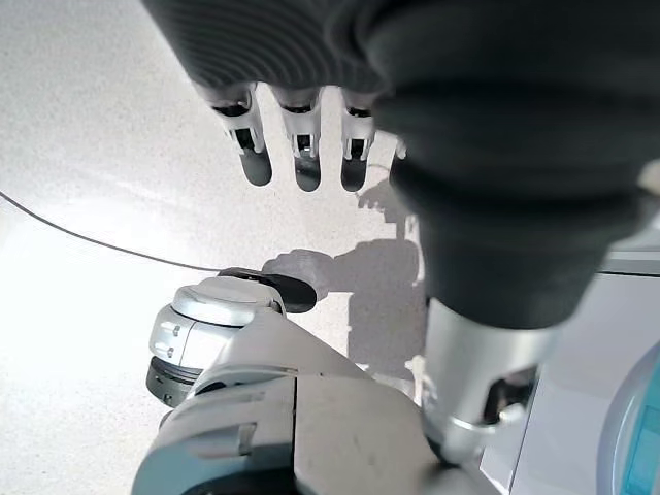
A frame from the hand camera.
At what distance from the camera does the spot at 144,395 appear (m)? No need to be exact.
Depth: 0.57 m.
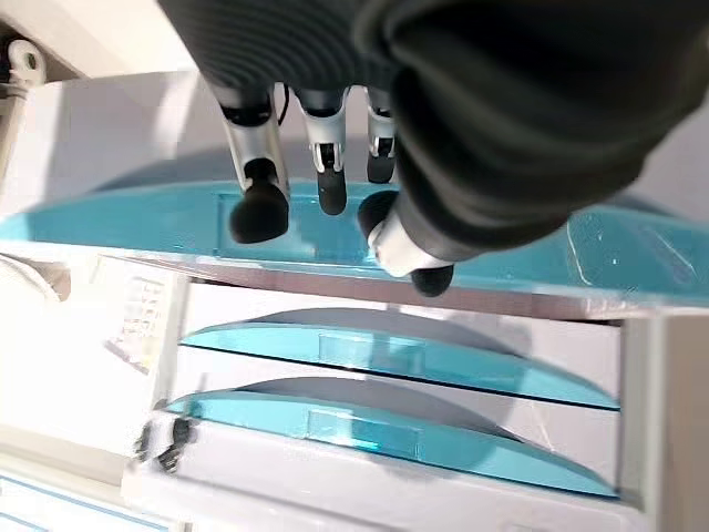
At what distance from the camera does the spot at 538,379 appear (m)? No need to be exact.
Depth: 0.28 m.
